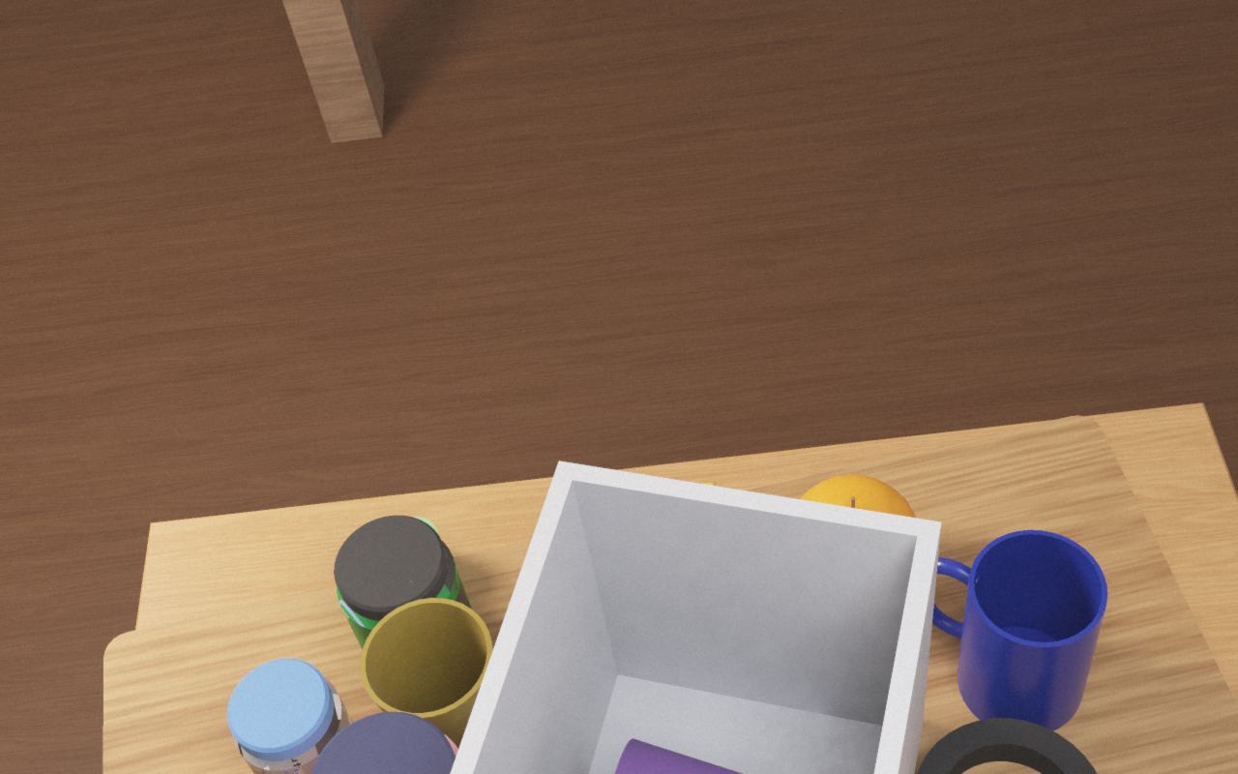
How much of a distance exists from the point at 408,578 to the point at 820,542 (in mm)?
266

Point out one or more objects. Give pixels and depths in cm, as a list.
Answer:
- cup (427, 663): 96.4 cm
- mug (1031, 607): 97.0 cm

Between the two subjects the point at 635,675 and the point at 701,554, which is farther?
the point at 635,675

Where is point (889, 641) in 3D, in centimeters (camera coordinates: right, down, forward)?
(14.9, 14.1, 88.0)

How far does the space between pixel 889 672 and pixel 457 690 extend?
26.8 centimetres

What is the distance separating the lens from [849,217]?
233.6cm

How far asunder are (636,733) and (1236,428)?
1.327 metres

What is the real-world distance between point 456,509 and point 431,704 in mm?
157

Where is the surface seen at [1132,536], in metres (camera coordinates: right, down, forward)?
(0.330, 0.096, 1.026)

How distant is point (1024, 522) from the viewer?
1.041m

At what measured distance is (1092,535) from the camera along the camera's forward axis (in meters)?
1.030

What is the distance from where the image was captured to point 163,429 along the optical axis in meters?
2.232

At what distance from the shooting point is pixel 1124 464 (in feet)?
3.480

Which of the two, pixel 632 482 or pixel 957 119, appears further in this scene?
pixel 957 119

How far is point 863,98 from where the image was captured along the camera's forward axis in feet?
8.159

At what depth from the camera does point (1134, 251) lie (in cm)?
223.7

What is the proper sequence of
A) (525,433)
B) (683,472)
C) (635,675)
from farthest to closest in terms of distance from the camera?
(525,433), (683,472), (635,675)

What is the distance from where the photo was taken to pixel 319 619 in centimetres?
105.5
